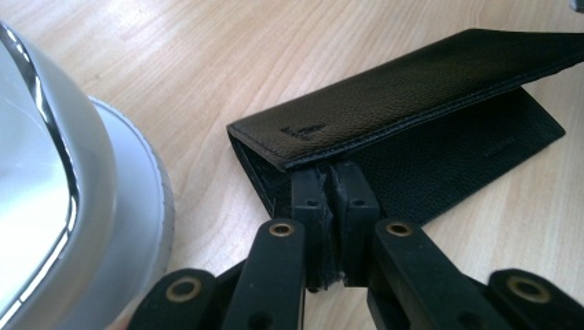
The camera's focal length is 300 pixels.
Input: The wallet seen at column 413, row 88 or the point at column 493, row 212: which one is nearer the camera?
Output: The wallet seen at column 413, row 88.
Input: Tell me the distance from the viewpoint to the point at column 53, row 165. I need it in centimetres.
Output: 14.1 cm.
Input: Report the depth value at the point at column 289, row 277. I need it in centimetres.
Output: 5.8 cm.
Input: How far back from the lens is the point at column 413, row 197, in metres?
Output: 0.168 m.
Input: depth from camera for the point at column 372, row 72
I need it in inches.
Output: 7.1 in.
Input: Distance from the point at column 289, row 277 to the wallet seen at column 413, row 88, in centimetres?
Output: 11.6 cm.
